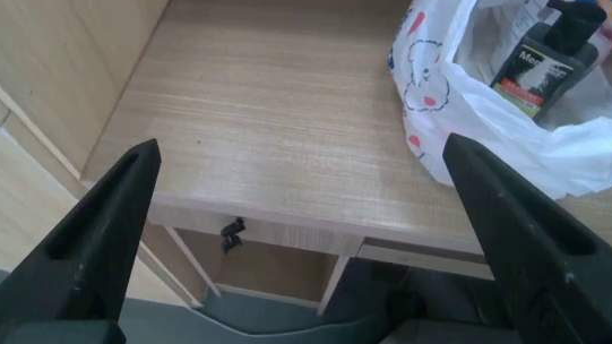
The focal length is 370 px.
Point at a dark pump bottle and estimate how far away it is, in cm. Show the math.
Pixel: (553, 56)
Edges: (526, 33), (584, 76)
Apparent size = √((584 − 526)² + (76 − 33)²) = 72 px
Physical size ≈ 5.8 cm
Depth = focal length × physical size / apparent size = 370 × 5.8 / 72 = 29.8 cm
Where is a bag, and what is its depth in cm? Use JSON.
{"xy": [568, 156], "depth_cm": 22.4}
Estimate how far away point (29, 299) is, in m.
0.072
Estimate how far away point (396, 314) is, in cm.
86.3
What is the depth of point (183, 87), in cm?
41.2
